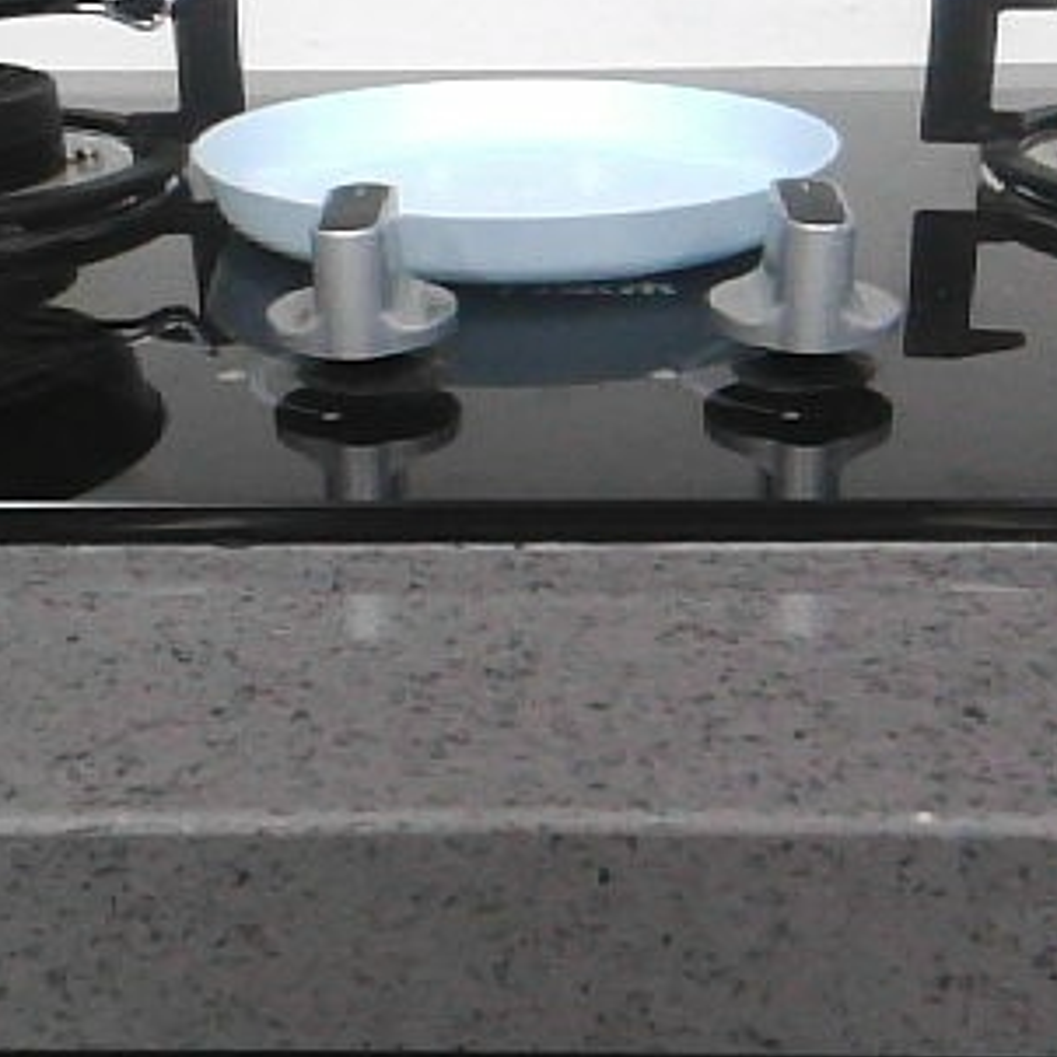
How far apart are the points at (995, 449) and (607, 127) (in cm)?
35.4
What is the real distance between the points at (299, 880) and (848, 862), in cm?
7.5
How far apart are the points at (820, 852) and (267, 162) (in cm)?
36.2
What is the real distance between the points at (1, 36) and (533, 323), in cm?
47.6
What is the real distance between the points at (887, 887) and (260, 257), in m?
0.28
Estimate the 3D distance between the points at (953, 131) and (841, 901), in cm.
35.1
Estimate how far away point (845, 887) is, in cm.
23.5
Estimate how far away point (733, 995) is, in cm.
24.2
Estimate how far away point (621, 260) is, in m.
0.42
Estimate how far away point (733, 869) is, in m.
0.23
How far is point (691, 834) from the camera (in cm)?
23.2
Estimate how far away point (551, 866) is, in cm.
23.4
